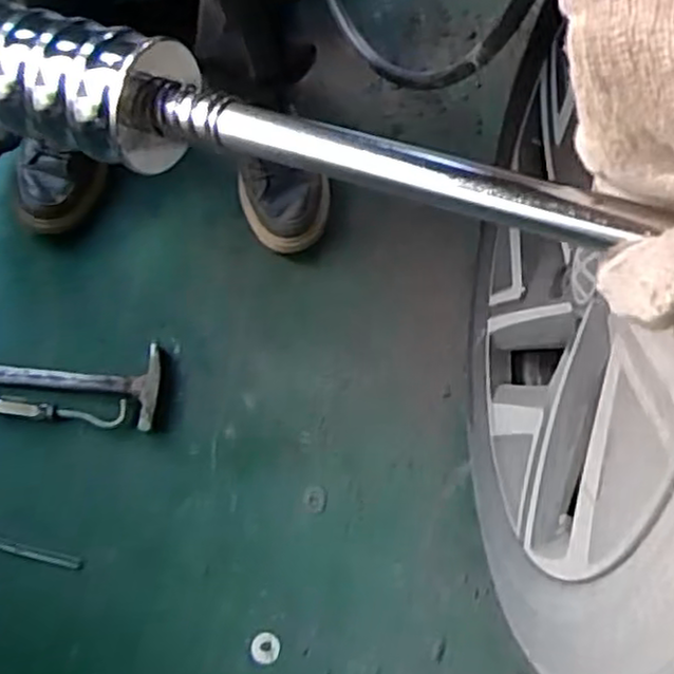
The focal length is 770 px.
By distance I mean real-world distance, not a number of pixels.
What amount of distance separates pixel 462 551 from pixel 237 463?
0.266 m

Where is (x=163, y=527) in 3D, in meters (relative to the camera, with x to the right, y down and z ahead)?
(-0.190, 0.208, 0.837)

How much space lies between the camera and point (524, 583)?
623 millimetres

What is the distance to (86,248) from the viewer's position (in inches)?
35.37

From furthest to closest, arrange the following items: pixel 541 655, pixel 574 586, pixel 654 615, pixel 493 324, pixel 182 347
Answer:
pixel 182 347 → pixel 493 324 → pixel 541 655 → pixel 574 586 → pixel 654 615

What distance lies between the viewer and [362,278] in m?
0.922

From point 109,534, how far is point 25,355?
0.722ft

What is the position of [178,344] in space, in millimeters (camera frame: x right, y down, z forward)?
(-187, 9, 892)

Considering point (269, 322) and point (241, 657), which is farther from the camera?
point (269, 322)

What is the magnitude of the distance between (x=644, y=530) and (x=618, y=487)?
0.150 feet

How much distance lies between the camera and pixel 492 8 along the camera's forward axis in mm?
1039

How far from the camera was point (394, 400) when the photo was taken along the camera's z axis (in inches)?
35.27

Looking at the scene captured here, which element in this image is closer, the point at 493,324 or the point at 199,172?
the point at 493,324

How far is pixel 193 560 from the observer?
827 mm

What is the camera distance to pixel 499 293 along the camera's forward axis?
79.6 centimetres

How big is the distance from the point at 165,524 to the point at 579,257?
51.4 centimetres

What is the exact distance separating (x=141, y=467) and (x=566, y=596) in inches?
19.40

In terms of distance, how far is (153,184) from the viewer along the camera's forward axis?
92.1 centimetres

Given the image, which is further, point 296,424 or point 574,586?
point 296,424

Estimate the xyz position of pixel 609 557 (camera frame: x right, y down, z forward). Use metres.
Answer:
(0.164, 0.133, 0.479)

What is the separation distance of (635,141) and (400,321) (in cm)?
72.6

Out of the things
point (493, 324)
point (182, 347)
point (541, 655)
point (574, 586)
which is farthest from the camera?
point (182, 347)

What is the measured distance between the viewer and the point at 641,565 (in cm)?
42.6
